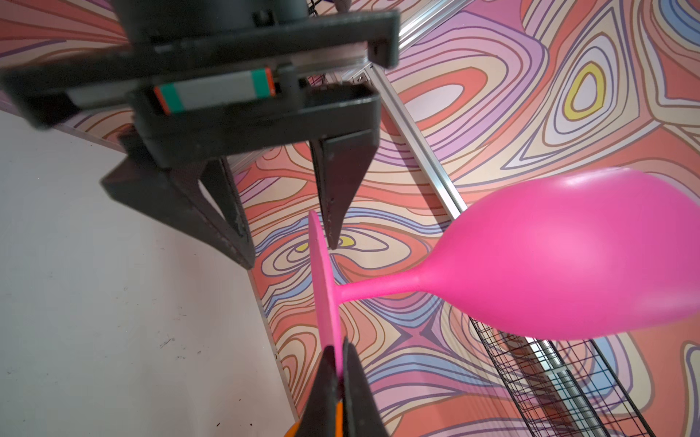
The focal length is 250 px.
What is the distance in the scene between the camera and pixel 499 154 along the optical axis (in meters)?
0.473

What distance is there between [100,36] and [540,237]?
1.710 feet

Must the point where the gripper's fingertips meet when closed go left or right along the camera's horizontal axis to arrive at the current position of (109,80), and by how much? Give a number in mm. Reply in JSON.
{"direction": "left", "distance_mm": 52}

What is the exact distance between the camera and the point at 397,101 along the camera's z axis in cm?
51.0

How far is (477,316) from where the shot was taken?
0.368ft

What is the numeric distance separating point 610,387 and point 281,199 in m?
0.672

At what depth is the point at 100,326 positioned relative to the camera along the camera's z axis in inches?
11.26

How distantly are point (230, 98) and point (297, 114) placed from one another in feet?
0.059

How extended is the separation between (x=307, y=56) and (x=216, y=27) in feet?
0.073

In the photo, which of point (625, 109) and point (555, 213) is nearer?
point (555, 213)

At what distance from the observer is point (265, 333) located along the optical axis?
522mm

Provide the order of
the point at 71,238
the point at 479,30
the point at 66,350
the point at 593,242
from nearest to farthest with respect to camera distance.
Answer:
the point at 593,242, the point at 66,350, the point at 71,238, the point at 479,30

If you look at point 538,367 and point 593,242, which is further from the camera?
point 538,367

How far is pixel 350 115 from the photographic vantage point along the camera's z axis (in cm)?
7.5

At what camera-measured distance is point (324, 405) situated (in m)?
0.064

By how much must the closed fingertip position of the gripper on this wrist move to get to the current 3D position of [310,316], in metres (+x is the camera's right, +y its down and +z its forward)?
(-0.056, 0.153, 0.449)

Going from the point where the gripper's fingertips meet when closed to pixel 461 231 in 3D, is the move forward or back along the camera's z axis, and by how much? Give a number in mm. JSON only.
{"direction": "forward", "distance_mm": 19}

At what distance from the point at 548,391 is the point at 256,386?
0.479 metres

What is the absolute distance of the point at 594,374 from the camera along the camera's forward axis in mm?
387

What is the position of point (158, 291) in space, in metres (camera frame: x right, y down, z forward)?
(-0.263, 0.102, 0.365)

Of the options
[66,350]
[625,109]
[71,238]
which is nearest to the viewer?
[66,350]

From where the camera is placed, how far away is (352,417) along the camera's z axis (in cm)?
6.1

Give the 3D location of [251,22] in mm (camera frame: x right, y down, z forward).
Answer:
(-21, -46, 61)

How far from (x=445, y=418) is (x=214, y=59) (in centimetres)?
58.0

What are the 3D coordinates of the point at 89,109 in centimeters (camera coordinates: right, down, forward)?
(-6.4, -2.7, 6.4)

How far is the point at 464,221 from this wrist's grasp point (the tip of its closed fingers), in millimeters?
82
